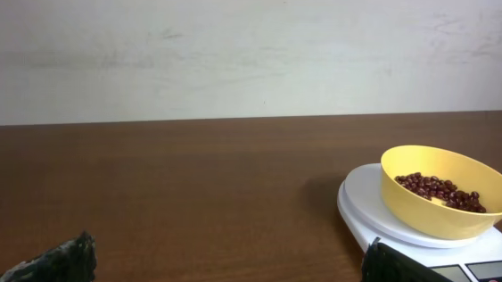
Sideways adjustment for the scale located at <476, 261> (centimetres)? Leave out the unit. Use signs: + is right.
23.5
In this wrist-cam shot, is the pale yellow round bowl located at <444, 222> on the left or the right side of the fingers?
right
Check the wrist cam and decide if the hand goes up or down to aim at the scale.
down
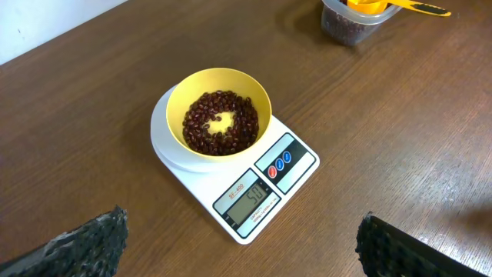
Sideways adjustment for the scale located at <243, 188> (centimetres)? Leave out the unit. Use signs: + is right.
-0.3
In this wrist-cam shot, is the pale yellow round bowl located at <211, 80> on the left or the right side of the fingers?
left
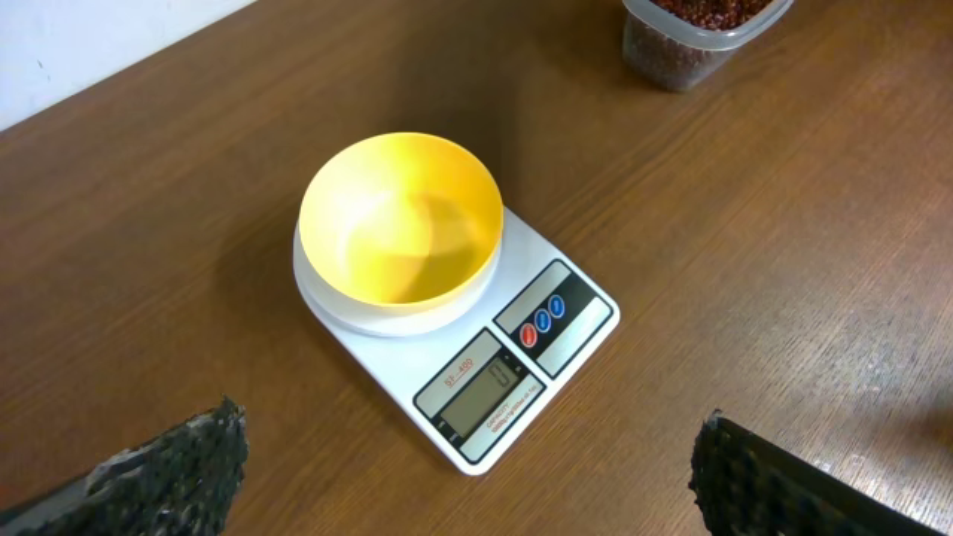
Sideways adjustment for the white scale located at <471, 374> (centimetres)? Leave out the unit. Use signs: + is right.
-0.3
In this wrist-cam shot, is the pale yellow bowl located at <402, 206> on the left or the right side of the fingers?
left
